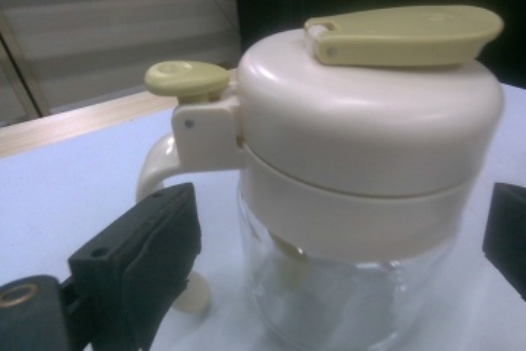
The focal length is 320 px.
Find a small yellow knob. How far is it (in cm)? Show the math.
Location: (192, 81)
Opposite edges: (145, 82), (227, 82)
Apparent size = 227 - 145 = 82 px
True size ≈ 2.0 cm
Depth = focal length * true size / apparent size = 320 * 2.0 / 82 = 7.8 cm
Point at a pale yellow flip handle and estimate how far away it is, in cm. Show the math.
Location: (414, 35)
Opposite edges: (310, 40), (499, 32)
Apparent size = sqrt((499 - 310)^2 + (40 - 32)^2) = 189 px
True size ≈ 4.9 cm
Depth = focal length * true size / apparent size = 320 * 4.9 / 189 = 8.3 cm
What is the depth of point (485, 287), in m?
0.168
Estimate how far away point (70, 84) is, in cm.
115.0
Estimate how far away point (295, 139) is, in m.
0.074
